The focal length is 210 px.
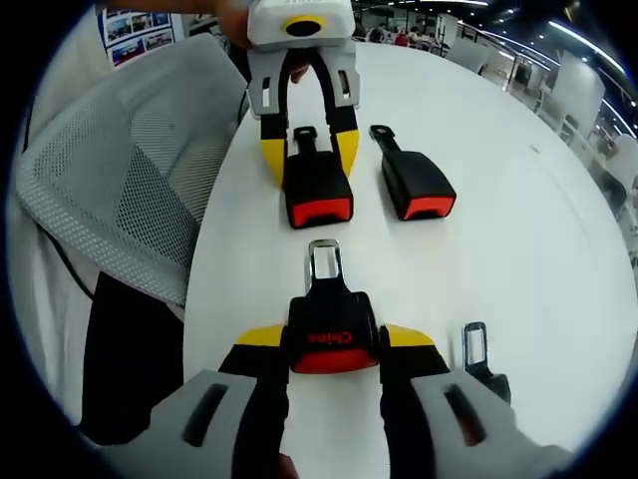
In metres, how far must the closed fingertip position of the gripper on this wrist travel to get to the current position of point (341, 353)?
0.029

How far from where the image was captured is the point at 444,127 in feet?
0.838

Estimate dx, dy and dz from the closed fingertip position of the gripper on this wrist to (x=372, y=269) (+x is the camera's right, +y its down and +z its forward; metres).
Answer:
(0.030, -0.040, 0.024)

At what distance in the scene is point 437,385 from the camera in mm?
51

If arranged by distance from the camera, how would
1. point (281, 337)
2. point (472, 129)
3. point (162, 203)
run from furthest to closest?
point (472, 129)
point (162, 203)
point (281, 337)

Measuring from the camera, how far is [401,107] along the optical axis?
28.4 cm

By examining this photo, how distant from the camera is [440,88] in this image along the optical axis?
349mm

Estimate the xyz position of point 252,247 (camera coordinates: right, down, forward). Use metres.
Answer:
(-0.057, 0.007, 0.160)

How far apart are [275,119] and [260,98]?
0.023 m

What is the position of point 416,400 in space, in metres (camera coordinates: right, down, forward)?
(0.029, 0.050, 0.047)

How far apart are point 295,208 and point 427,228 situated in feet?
0.370

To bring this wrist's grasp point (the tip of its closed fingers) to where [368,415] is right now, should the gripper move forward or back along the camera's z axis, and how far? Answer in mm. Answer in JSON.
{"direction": "back", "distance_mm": 31}

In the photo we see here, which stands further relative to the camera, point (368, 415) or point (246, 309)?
point (246, 309)

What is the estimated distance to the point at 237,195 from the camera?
0.192 metres

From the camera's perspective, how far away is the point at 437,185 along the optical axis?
5.91 inches

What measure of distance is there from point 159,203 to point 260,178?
0.107 m

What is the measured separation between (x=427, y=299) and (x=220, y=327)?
0.147m

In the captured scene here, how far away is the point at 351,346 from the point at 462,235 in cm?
14.4

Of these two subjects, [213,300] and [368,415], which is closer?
[368,415]

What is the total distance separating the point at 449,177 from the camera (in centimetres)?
19.9

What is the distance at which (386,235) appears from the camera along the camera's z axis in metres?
0.166

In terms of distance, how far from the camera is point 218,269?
0.149 metres

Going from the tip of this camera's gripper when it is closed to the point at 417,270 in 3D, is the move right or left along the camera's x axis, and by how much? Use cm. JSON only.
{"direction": "right", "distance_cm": 6.6}

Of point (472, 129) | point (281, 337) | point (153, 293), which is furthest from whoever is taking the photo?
point (472, 129)

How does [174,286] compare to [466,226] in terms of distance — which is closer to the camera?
[174,286]

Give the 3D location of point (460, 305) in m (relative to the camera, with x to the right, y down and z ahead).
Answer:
(0.102, 0.050, 0.131)

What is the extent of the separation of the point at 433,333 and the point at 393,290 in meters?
0.043
